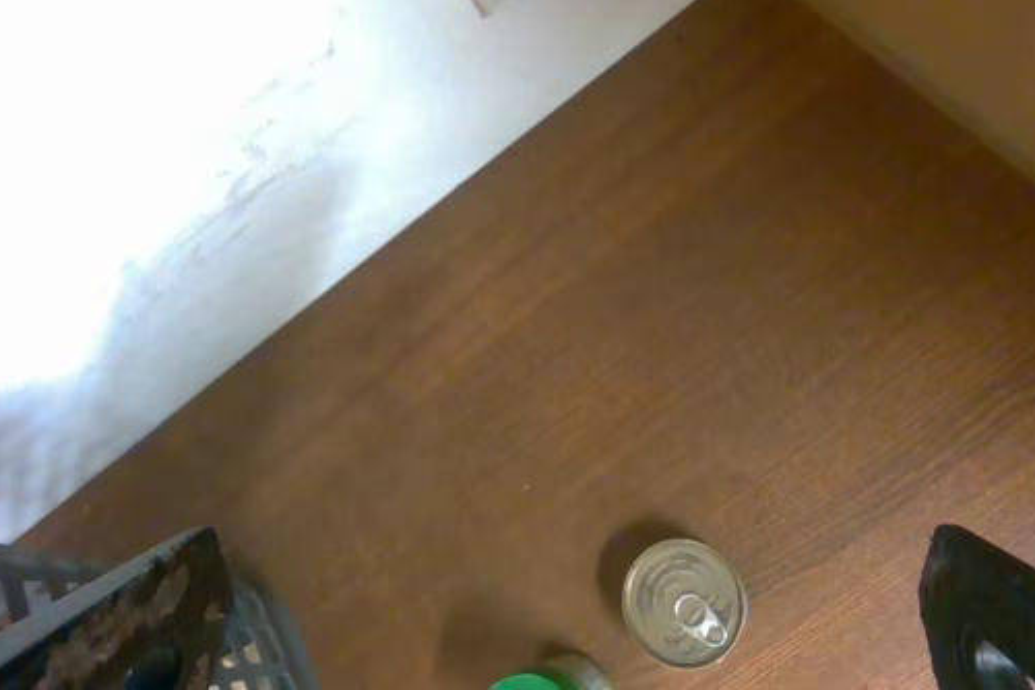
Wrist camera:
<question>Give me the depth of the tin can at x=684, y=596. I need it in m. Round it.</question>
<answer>0.41 m</answer>
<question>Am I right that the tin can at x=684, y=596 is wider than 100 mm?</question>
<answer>Nope</answer>
